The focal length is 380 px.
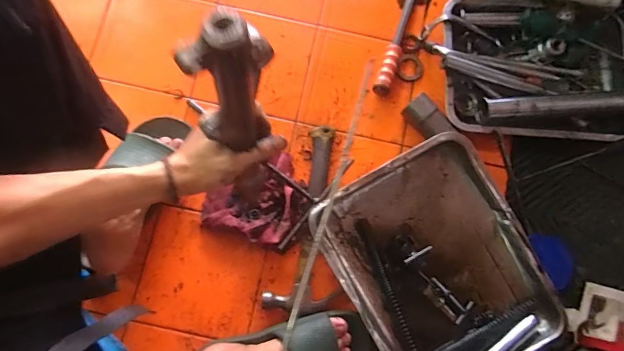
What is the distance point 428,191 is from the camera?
2.154ft

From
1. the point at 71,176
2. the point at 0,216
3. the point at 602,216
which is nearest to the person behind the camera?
the point at 0,216

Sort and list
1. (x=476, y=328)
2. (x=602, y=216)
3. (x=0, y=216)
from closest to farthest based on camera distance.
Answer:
(x=0, y=216) < (x=476, y=328) < (x=602, y=216)

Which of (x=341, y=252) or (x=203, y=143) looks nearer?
(x=203, y=143)

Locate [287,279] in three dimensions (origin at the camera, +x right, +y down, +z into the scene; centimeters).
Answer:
(-4.4, 17.9, 63.2)

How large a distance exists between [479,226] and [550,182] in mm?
179

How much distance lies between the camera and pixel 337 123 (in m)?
0.707

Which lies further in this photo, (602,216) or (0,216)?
(602,216)

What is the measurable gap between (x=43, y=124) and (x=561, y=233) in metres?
0.836

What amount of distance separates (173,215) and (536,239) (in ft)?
2.148

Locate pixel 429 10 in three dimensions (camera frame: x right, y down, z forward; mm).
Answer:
(230, -324, 773)

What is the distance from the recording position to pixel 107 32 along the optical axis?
73.8 centimetres

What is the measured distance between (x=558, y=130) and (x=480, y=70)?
0.550ft

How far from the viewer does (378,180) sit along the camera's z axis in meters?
0.629

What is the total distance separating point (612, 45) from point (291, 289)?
0.744 m

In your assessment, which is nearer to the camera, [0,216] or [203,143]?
[0,216]

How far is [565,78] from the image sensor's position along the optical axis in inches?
28.76

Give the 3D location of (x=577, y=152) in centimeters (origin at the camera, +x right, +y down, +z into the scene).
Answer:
(46.7, -3.8, 69.1)

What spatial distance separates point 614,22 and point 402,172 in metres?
0.490

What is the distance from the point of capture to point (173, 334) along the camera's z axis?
60.5 centimetres

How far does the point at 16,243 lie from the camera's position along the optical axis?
1.081 feet

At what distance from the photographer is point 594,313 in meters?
0.659

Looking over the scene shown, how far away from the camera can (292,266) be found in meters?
0.637
